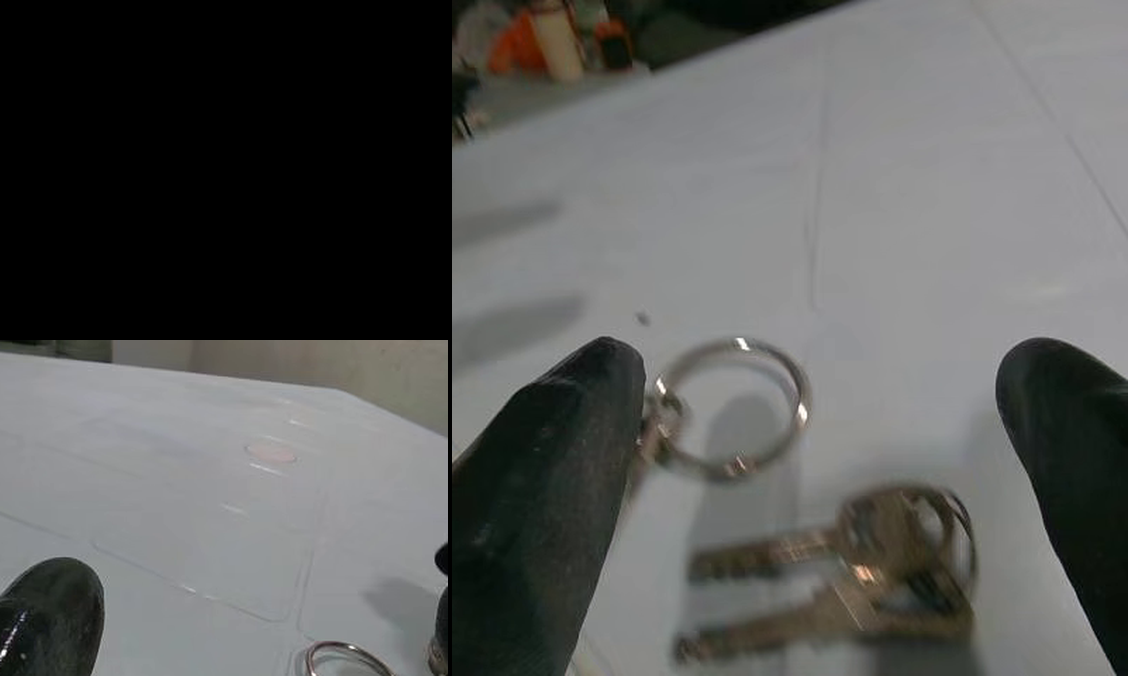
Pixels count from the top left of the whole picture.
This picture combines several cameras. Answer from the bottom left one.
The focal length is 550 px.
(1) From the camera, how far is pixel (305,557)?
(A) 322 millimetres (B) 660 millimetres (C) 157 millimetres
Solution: A
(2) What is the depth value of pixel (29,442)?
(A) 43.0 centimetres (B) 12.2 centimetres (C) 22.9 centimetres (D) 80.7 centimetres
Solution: A
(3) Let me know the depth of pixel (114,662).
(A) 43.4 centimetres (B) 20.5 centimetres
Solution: B
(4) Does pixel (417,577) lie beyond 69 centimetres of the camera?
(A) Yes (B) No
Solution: B
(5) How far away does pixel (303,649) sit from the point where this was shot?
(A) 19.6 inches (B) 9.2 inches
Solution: B
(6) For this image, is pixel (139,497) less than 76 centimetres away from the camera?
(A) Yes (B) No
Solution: A
